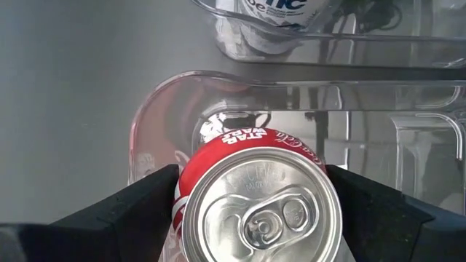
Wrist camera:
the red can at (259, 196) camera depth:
7.7 centimetres
